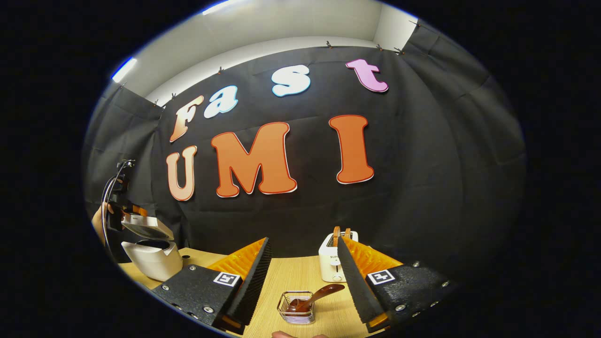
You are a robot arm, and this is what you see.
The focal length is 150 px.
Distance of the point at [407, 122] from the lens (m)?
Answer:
approx. 0.536 meters
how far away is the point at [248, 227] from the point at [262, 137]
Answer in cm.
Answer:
approx. 43.5 centimeters
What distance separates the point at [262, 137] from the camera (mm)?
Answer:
approx. 562 millimeters
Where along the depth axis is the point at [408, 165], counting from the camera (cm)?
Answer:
approx. 52.8 centimeters
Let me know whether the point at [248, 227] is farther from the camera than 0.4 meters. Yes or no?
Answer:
yes
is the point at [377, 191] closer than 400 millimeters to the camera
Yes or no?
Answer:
no
